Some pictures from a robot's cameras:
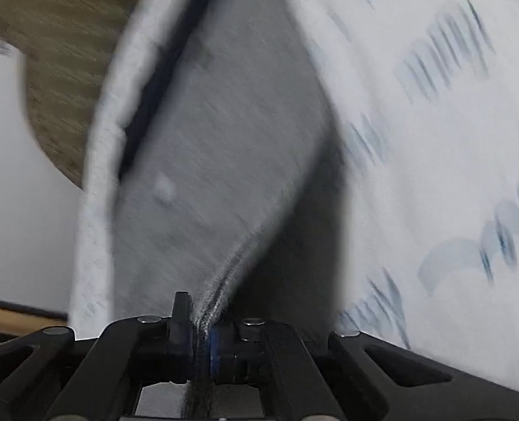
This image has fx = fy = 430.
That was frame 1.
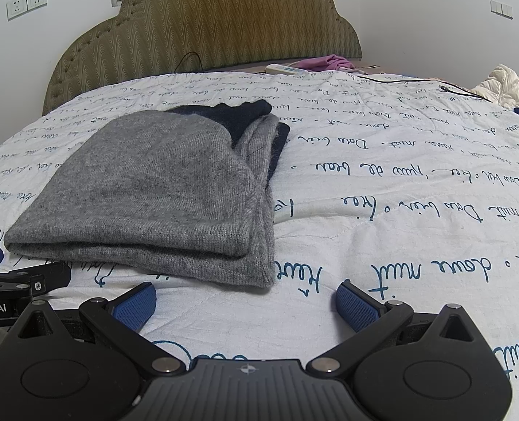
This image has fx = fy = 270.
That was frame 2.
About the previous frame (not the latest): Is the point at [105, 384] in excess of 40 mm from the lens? yes
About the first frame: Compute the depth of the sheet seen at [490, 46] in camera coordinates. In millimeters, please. around 124 mm
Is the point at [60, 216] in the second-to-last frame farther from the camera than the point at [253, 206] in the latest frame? yes
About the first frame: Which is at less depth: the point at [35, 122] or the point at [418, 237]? the point at [418, 237]
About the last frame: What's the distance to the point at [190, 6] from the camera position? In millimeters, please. around 907 mm
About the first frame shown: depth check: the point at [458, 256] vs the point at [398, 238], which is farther the point at [398, 238]
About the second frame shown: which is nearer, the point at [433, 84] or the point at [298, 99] the point at [298, 99]
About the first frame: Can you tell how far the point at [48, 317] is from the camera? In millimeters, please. around 1177 mm
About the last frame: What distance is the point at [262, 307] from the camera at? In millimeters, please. around 130 mm
